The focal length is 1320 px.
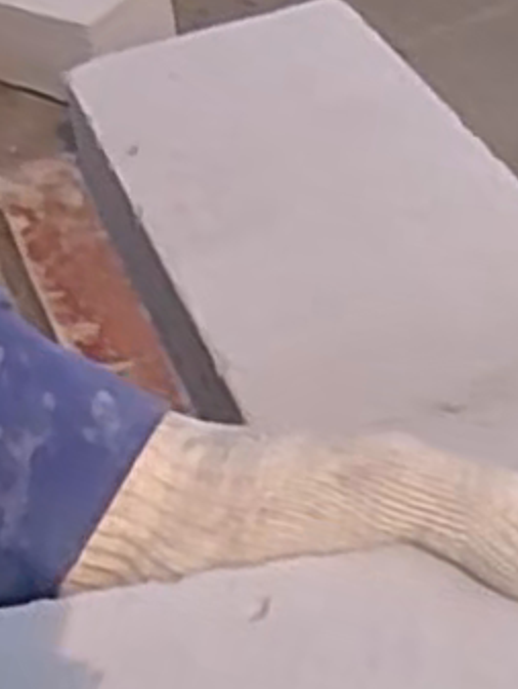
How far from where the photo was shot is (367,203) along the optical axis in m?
0.71

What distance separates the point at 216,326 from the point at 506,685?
356 mm

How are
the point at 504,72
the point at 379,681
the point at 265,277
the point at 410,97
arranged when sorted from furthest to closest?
the point at 504,72
the point at 410,97
the point at 265,277
the point at 379,681

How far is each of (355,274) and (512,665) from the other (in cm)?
35.1

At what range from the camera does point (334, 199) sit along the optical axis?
28.36 inches

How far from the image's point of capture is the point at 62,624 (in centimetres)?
36.0

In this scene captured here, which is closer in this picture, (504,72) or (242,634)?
(242,634)

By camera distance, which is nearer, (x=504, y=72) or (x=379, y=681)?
(x=379, y=681)

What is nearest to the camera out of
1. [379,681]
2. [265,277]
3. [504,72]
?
[379,681]

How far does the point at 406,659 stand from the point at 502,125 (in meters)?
0.64

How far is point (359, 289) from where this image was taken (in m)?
0.67

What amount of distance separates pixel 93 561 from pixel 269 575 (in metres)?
0.05

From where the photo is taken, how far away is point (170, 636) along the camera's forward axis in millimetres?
355

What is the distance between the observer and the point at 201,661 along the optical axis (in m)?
0.35

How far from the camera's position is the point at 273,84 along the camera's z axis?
0.81 metres

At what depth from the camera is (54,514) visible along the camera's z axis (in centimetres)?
37.9

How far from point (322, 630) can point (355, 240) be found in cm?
36.5

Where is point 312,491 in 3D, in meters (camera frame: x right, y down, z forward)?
(0.014, 0.039, 0.364)

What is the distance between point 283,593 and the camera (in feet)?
1.19

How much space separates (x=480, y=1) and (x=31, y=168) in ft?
1.30

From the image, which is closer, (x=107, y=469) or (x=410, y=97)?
(x=107, y=469)

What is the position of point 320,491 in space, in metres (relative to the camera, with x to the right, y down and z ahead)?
(0.017, 0.039, 0.364)

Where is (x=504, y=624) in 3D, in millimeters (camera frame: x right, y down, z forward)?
(64, 72, 354)
